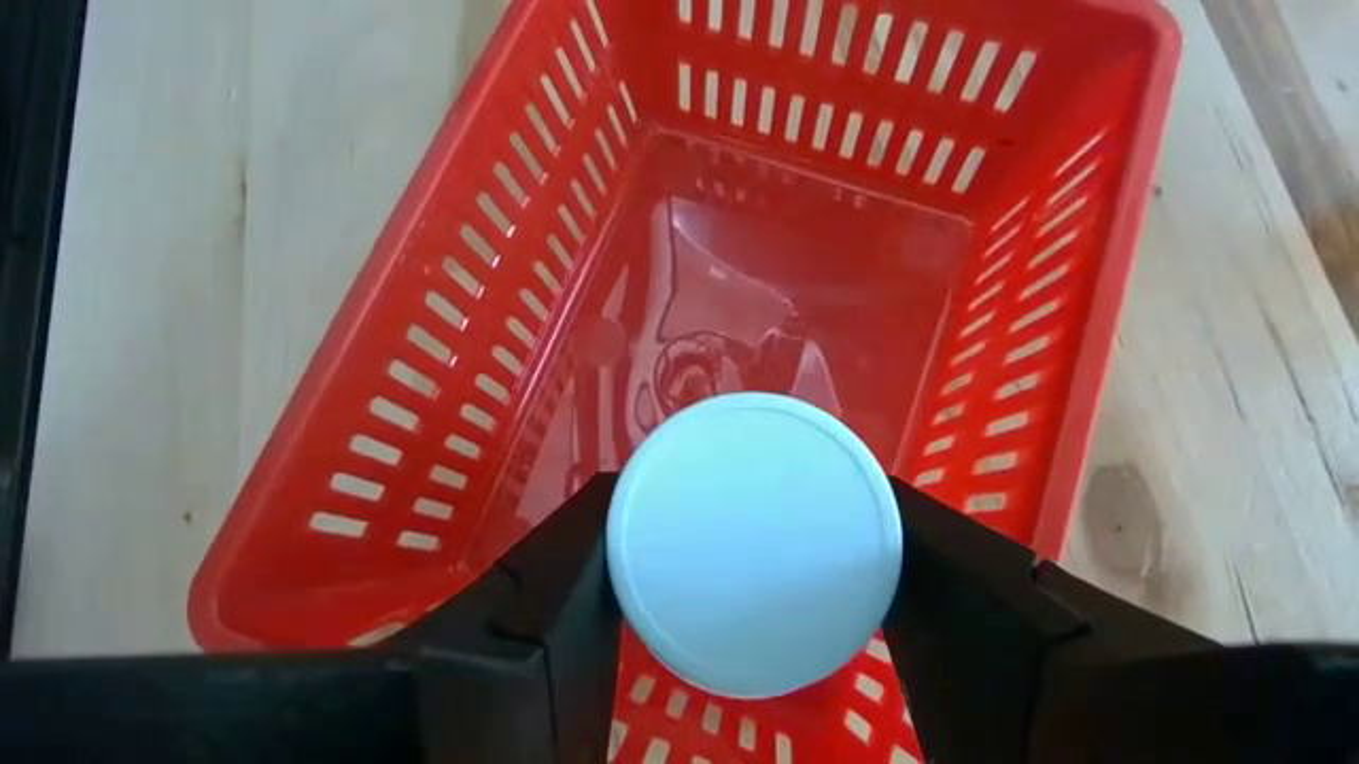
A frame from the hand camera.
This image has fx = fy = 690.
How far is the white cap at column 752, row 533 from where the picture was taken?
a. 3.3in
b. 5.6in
a
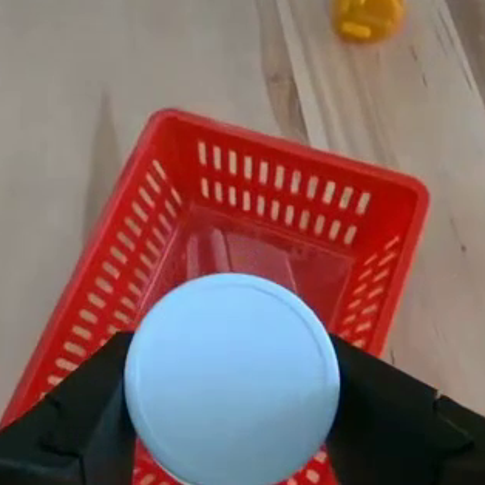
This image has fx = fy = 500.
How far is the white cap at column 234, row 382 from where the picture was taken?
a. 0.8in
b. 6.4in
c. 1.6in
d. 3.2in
d
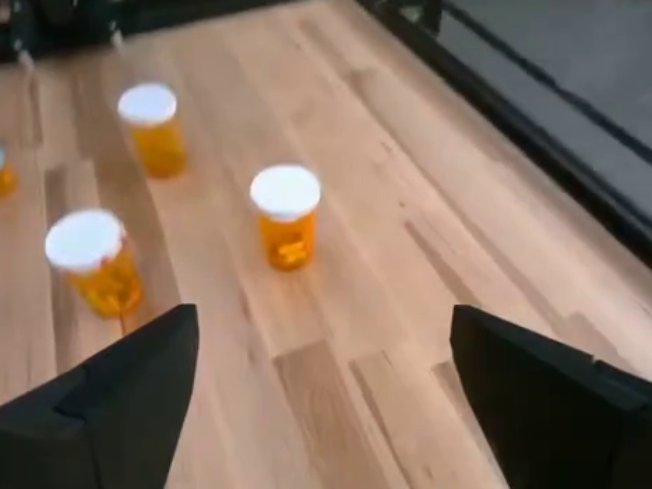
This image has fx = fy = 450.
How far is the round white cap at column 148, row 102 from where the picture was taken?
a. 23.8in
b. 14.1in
b
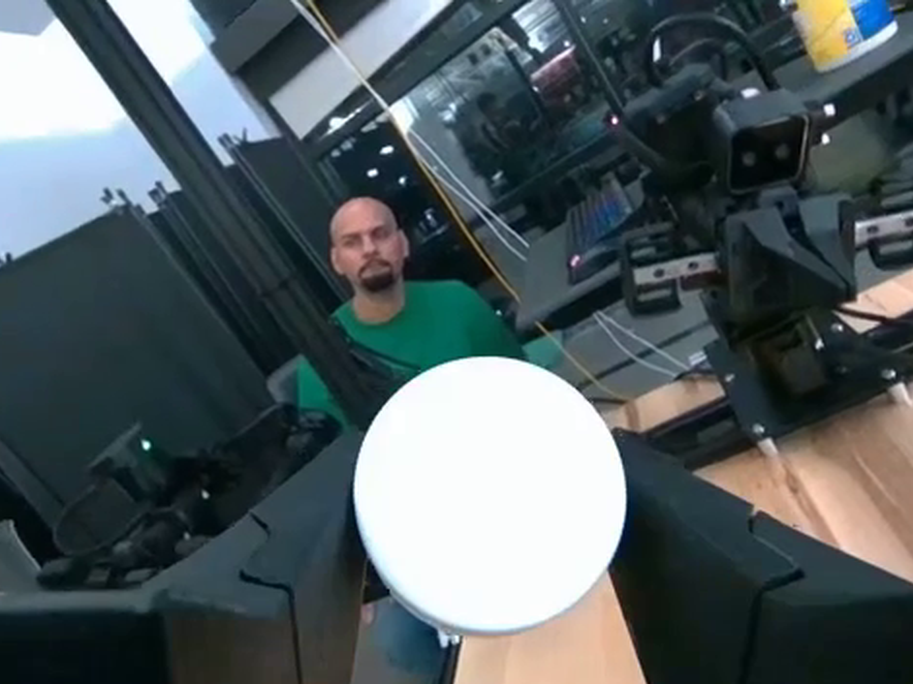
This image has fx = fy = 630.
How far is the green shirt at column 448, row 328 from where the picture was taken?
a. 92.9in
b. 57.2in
b
